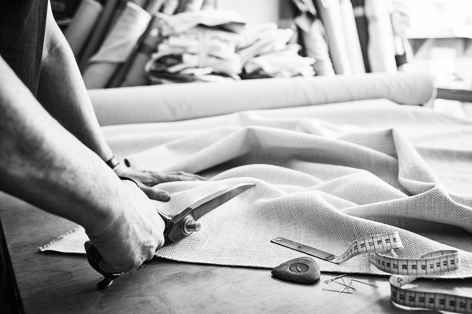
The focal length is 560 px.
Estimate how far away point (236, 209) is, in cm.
85.1
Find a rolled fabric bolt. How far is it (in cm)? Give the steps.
Pixel: (251, 97)
Edge pixels: (93, 106), (431, 85)
Apparent size = √((431 - 93)² + (106 - 85)²) = 339 px
True size ≈ 97.2 cm
Distance = focal length × true size / apparent size = 560 × 97.2 / 339 = 160.6 cm
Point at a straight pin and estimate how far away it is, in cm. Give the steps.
Pixel: (336, 291)
Edge pixels: (323, 289), (352, 293)
Apparent size = √((352 - 323)² + (293 - 289)²) = 29 px
True size ≈ 3.5 cm
Distance = focal length × true size / apparent size = 560 × 3.5 / 29 = 67.6 cm
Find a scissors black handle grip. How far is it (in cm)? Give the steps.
Pixel: (98, 257)
Edge pixels: (95, 270), (171, 216)
Apparent size = √((171 - 95)² + (270 - 216)²) = 93 px
True size ≈ 10.9 cm
Distance = focal length × true size / apparent size = 560 × 10.9 / 93 = 65.6 cm
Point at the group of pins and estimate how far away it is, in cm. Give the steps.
Pixel: (344, 284)
Edge pixels: (324, 282), (378, 286)
Apparent size = √((378 - 324)² + (286 - 282)²) = 54 px
True size ≈ 6.5 cm
Distance = focal length × true size / apparent size = 560 × 6.5 / 54 = 67.4 cm
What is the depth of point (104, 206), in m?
0.581
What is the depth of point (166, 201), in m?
0.894
